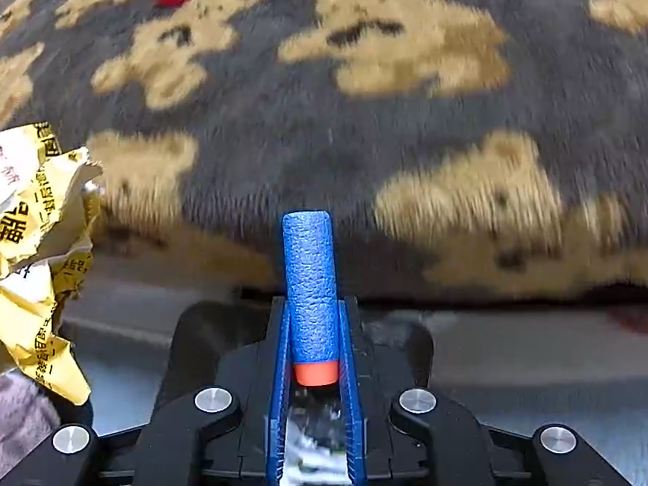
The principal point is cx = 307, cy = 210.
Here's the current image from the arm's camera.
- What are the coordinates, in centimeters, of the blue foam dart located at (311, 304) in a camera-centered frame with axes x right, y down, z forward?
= (0.1, 2.5, 11.0)
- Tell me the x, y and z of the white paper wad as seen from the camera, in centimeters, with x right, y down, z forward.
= (-9.3, 0.4, 13.1)
